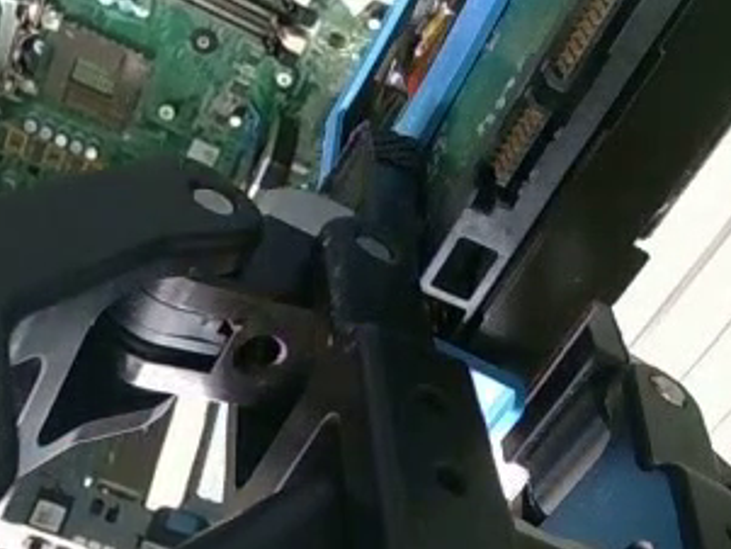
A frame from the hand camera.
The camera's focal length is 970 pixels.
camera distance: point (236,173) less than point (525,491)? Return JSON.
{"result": false}
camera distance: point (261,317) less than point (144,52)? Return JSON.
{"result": true}
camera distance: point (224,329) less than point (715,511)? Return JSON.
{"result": false}
